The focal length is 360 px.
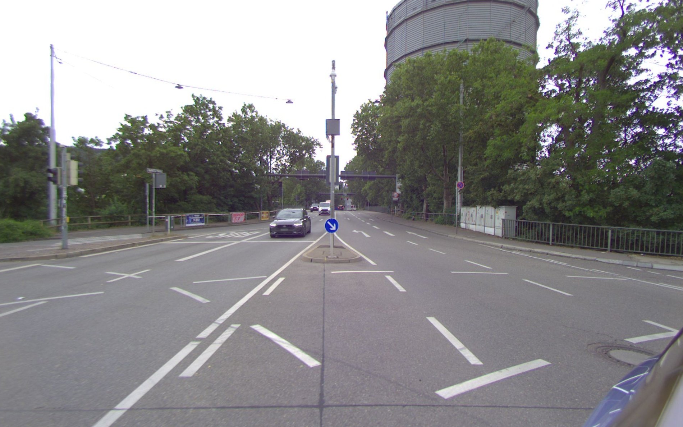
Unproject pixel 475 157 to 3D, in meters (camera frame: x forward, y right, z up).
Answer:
(22.21, 8.33, 3.35)

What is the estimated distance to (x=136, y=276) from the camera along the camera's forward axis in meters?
7.57

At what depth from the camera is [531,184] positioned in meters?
16.8

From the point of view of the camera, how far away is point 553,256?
42.3ft

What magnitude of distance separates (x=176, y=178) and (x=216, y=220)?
21.7ft

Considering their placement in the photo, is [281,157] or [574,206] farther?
[281,157]

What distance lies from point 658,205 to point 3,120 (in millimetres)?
35170

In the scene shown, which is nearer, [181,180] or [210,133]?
[181,180]

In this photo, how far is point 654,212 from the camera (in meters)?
14.1

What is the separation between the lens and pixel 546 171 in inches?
644

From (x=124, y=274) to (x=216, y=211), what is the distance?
27343 millimetres

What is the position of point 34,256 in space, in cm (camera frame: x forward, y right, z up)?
(1070, -929, -126)

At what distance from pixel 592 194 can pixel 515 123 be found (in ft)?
23.1

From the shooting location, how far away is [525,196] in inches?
698

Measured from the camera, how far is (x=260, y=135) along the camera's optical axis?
142 ft

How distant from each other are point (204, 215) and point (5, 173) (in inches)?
523

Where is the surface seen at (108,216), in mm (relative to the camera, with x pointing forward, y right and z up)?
(25516, -16762, -212)

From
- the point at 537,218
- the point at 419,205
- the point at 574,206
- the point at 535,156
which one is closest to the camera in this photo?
the point at 574,206

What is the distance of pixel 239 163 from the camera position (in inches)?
1558

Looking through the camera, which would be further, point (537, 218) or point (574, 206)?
point (537, 218)

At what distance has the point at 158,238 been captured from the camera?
1659 centimetres

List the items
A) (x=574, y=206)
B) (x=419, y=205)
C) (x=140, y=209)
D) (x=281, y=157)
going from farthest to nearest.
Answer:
1. (x=281, y=157)
2. (x=419, y=205)
3. (x=140, y=209)
4. (x=574, y=206)

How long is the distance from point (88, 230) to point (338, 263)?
21.3m
